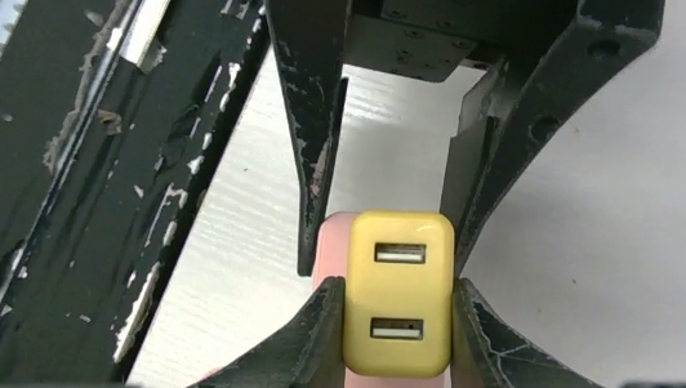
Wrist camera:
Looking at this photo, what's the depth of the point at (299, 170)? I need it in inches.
about 7 inches
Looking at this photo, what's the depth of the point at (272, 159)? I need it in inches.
about 11 inches
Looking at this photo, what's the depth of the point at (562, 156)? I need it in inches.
about 10 inches
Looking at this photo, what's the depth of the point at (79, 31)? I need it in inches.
about 11 inches
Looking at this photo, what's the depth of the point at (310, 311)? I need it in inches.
about 5 inches
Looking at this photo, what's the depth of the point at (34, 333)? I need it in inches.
about 10 inches
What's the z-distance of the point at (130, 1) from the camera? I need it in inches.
about 11 inches
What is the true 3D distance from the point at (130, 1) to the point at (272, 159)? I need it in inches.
about 4 inches
